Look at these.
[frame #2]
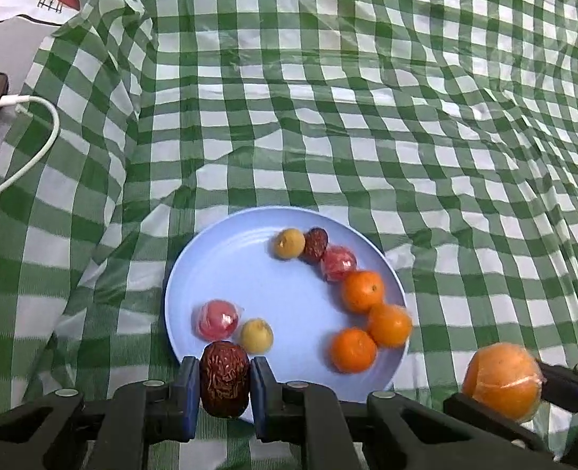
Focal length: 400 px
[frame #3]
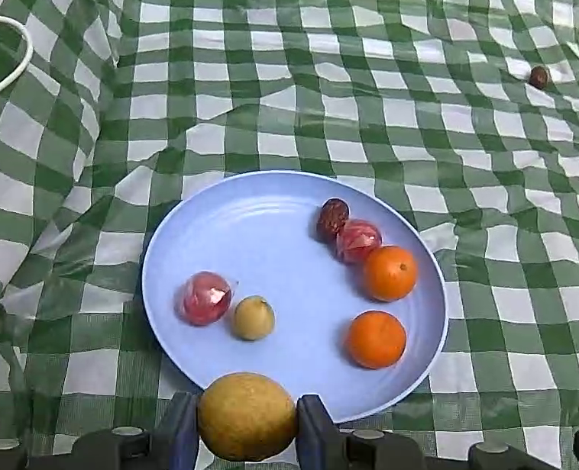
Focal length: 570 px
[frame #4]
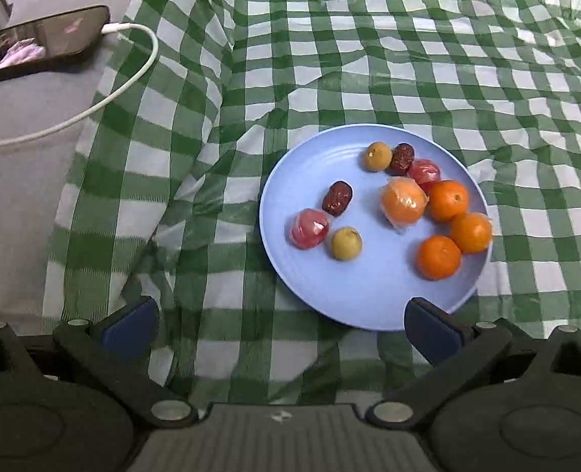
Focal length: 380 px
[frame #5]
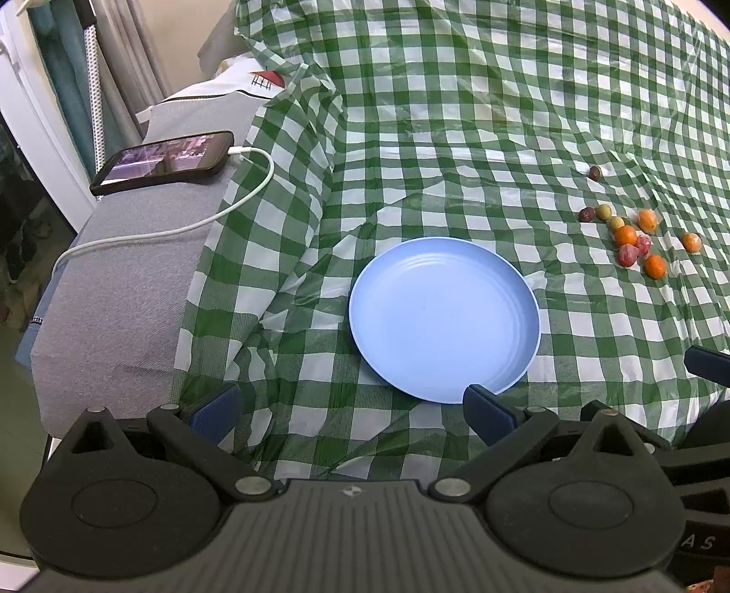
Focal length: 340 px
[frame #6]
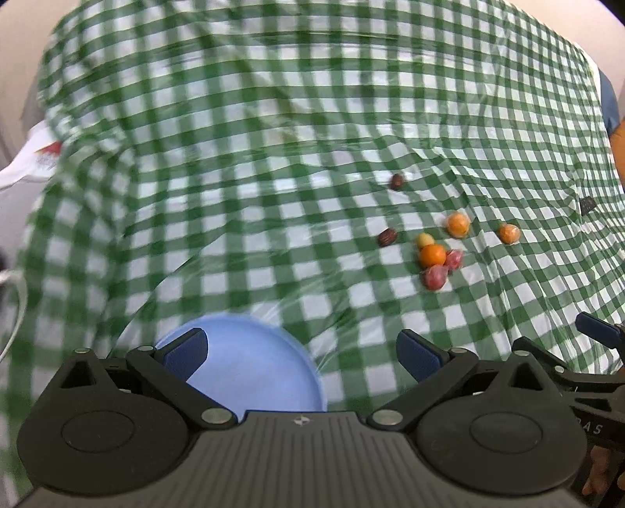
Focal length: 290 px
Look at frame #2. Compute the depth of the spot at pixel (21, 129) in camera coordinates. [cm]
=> The spot at pixel (21, 129) lies at roughly 24.2cm from the camera.
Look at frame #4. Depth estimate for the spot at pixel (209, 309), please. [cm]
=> The z-distance from the camera to the spot at pixel (209, 309) is 29.0cm.
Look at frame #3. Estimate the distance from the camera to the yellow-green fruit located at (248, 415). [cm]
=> The yellow-green fruit located at (248, 415) lies at roughly 13.2cm from the camera.
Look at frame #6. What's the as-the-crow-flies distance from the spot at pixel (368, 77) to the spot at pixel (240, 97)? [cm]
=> The segment joining the spot at pixel (368, 77) and the spot at pixel (240, 97) has a length of 25.6cm.
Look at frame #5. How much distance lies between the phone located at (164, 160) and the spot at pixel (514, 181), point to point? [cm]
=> Going straight from the phone located at (164, 160) to the spot at pixel (514, 181) covers 48.8cm.
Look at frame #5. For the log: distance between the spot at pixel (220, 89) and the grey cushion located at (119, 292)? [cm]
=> The 3D distance between the spot at pixel (220, 89) and the grey cushion located at (119, 292) comes to 34.5cm.
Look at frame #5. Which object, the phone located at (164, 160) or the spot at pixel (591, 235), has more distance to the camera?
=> Comparing the phone located at (164, 160) with the spot at pixel (591, 235), the object at greater depth is the spot at pixel (591, 235).
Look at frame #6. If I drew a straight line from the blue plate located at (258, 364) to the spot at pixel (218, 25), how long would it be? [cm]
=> The straight-line distance between the blue plate located at (258, 364) and the spot at pixel (218, 25) is 53.2cm.
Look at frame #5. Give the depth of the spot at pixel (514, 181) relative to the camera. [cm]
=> The estimated depth of the spot at pixel (514, 181) from the camera is 47.4cm.
